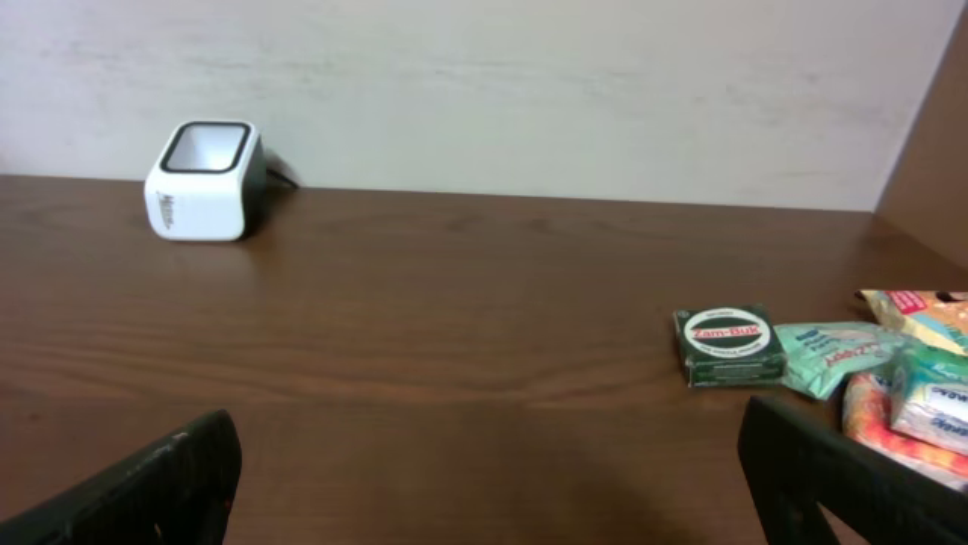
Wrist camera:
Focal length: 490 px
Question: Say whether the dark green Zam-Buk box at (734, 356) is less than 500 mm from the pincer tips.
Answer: Yep.

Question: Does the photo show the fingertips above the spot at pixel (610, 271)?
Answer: Nope.

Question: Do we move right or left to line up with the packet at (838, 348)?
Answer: From the hand's current position, the packet at (838, 348) is to the right.

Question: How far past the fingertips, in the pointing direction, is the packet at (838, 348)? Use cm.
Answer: The gripper's remaining advance to be level with the packet at (838, 348) is 22.2 cm.

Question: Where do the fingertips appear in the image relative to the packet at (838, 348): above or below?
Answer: The fingertips appear below the packet at (838, 348) in the image.

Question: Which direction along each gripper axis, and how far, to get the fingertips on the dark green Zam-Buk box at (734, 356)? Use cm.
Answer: Measured from the fingertips in the end effector's frame, the dark green Zam-Buk box at (734, 356) lies 17.5 cm to the right, 12.4 cm down and 21.3 cm forward.

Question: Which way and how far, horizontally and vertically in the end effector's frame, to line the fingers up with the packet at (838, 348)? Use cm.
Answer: To line the gripper up with the packet at (838, 348) in its own frame, it should move 25.4 cm to the right and 12.4 cm down.

